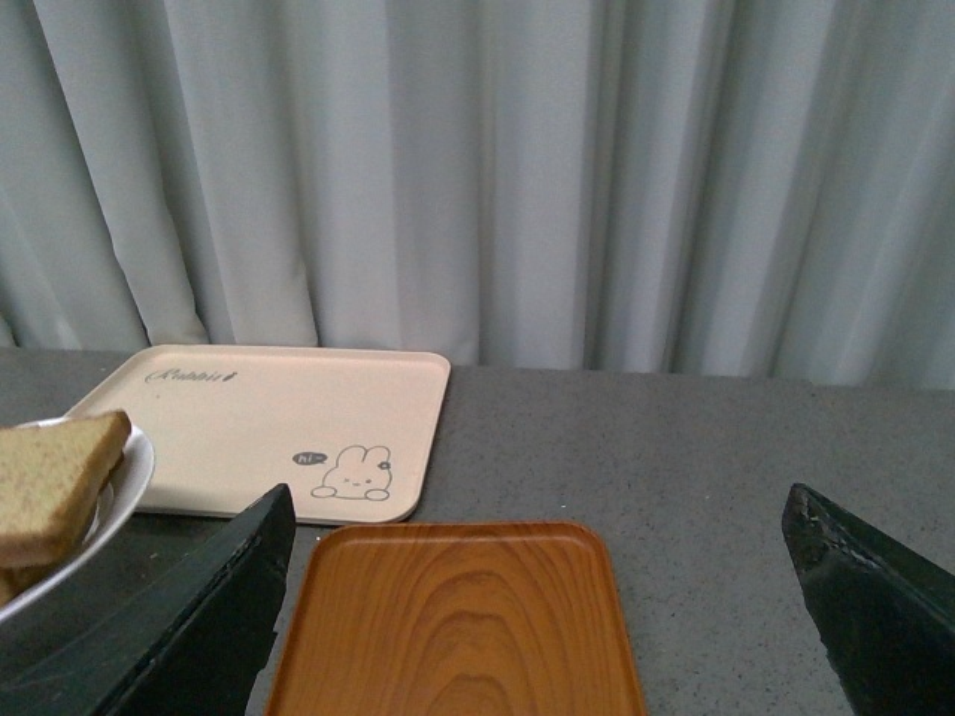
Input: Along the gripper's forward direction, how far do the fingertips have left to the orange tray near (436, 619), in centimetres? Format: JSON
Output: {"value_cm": 18.4}
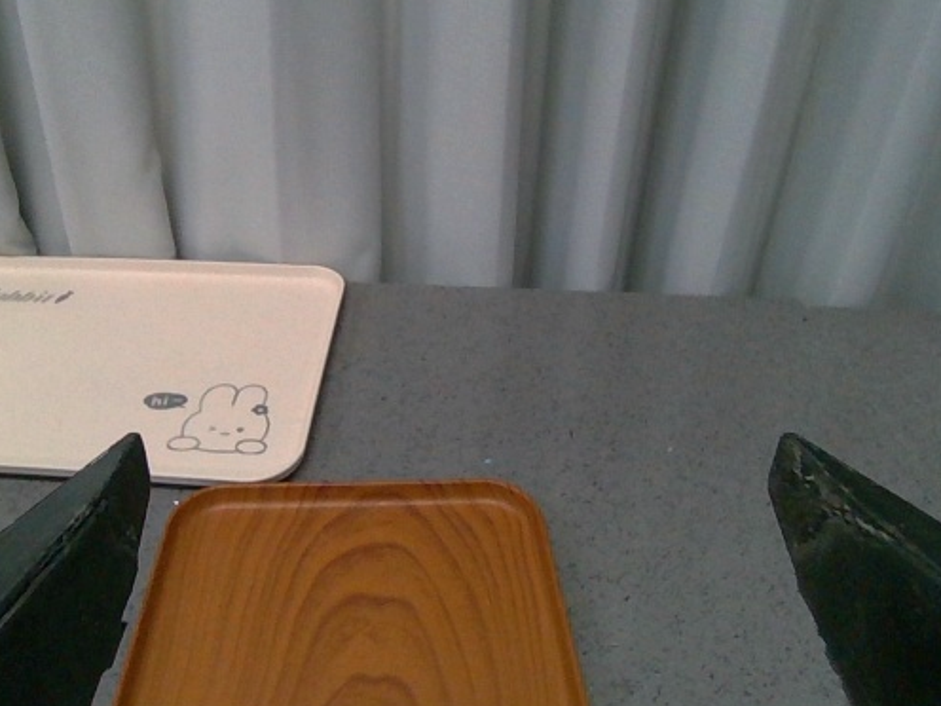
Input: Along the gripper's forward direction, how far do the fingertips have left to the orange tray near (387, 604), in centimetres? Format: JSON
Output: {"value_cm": 18.5}
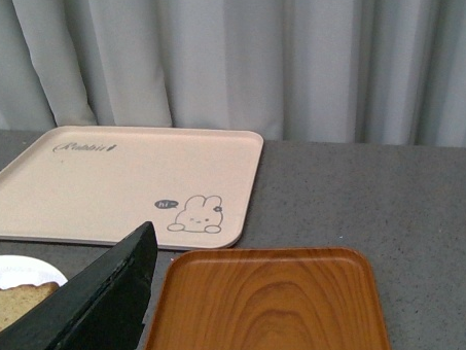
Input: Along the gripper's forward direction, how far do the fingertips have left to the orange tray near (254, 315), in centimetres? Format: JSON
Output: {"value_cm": 18.4}
